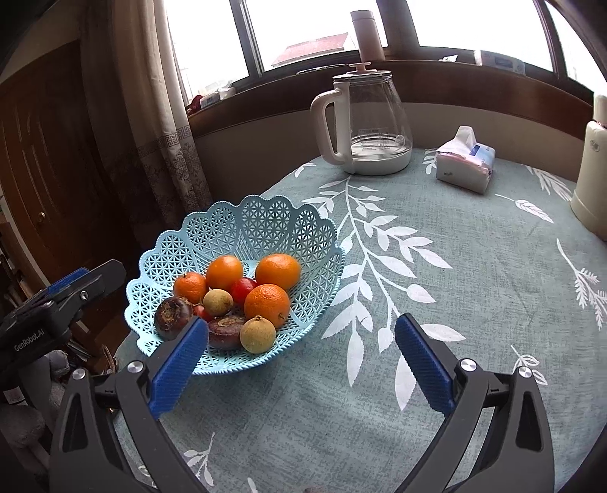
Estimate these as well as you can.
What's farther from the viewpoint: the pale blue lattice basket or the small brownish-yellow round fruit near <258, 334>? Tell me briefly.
The pale blue lattice basket is farther.
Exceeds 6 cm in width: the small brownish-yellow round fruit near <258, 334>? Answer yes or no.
no
